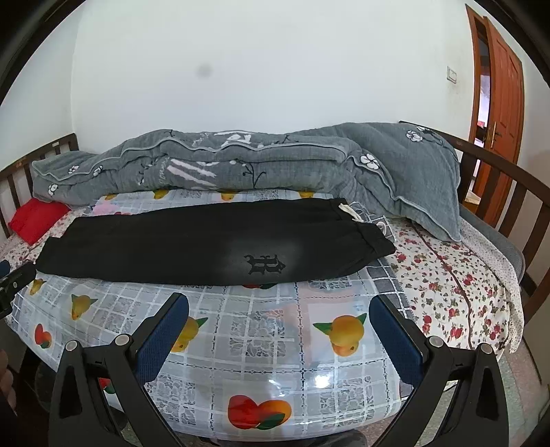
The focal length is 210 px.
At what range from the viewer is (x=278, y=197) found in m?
0.639

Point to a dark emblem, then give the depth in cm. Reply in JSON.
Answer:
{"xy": [264, 265], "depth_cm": 36.9}

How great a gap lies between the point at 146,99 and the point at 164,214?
2.273 feet

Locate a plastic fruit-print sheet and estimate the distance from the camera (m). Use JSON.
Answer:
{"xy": [268, 347], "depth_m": 0.261}

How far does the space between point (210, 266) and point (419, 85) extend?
1.208 m

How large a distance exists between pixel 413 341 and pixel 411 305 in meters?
0.308

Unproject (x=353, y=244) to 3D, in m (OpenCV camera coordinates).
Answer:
(0.148, 0.022, 0.406)

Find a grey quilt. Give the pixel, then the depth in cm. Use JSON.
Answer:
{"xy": [241, 165], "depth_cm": 60.1}

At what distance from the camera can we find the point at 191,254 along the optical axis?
0.389 metres

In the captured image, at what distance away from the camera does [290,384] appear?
0.741 ft

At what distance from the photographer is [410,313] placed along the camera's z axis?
28.8 centimetres

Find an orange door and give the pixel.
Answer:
(502, 89)

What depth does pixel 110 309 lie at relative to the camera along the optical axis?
274 mm

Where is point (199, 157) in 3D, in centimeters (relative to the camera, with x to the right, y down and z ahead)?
(-25.1, -24.4, 61.0)

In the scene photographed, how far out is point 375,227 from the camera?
1.441 ft

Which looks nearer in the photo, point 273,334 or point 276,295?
point 273,334

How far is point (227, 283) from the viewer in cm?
34.4

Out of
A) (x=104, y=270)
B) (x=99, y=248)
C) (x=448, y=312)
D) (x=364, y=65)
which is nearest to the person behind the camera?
(x=448, y=312)

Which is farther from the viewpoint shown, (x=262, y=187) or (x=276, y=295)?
(x=262, y=187)

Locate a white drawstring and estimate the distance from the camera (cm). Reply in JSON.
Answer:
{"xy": [349, 209], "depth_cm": 53.1}

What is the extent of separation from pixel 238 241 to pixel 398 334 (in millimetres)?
371

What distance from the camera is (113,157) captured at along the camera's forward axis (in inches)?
24.41
